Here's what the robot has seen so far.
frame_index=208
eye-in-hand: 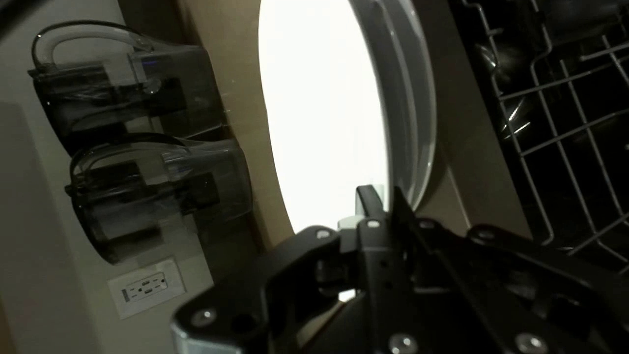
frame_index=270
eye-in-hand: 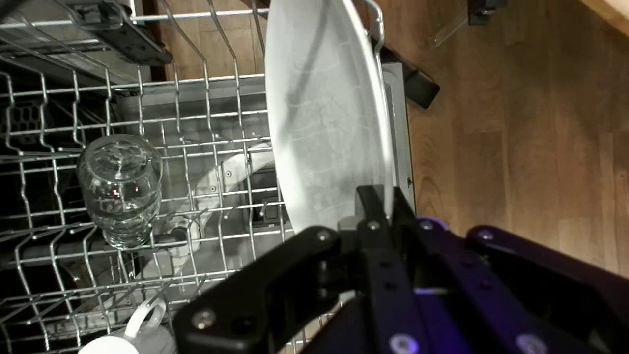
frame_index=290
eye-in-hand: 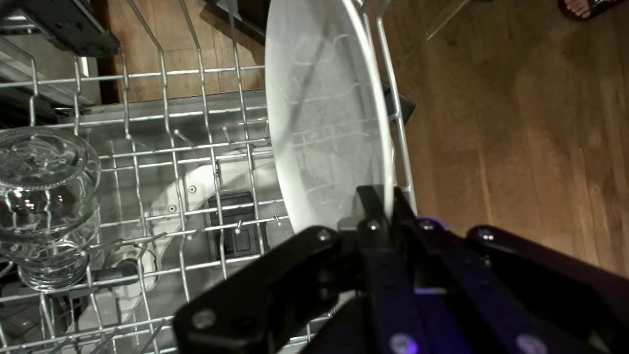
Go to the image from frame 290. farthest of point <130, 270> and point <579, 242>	point <579, 242>
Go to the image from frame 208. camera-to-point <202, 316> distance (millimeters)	85
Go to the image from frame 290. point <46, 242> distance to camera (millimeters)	285
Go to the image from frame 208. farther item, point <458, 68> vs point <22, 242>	point <22, 242>
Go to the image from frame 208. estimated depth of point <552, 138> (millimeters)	364
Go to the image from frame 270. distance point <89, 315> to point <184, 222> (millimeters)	185
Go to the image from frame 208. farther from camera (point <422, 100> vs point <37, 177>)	point <37, 177>
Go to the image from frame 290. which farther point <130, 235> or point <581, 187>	point <581, 187>
